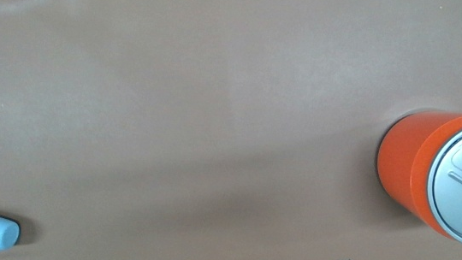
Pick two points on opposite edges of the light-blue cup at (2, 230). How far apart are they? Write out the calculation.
Real span ≈ 6.0 cm
Edges: (2, 218), (2, 249)
Span in the image = 249 − 218 = 31 px
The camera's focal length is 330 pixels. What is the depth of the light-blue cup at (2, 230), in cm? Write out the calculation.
Depth = focal length × real span / span in the image = 330 × 6.0 / 31 = 63.9 cm
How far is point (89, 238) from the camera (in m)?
0.684
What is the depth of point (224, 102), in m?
0.629
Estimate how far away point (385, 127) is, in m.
0.615
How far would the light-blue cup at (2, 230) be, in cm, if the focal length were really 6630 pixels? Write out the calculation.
Depth = focal length × real span / span in the image = 6630 × 6.0 / 31 = 1283.2 cm
